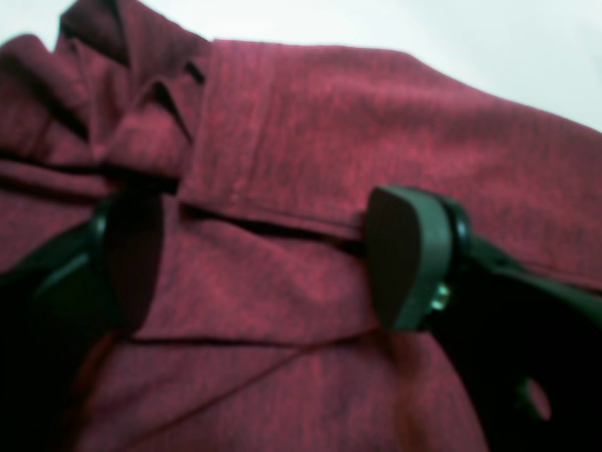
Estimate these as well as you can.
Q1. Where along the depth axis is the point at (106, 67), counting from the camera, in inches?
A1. The depth is 4.3 in.

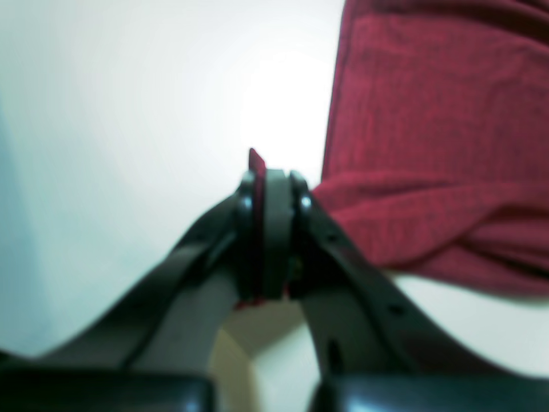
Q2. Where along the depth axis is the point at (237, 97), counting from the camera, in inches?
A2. The depth is 7.7 in.

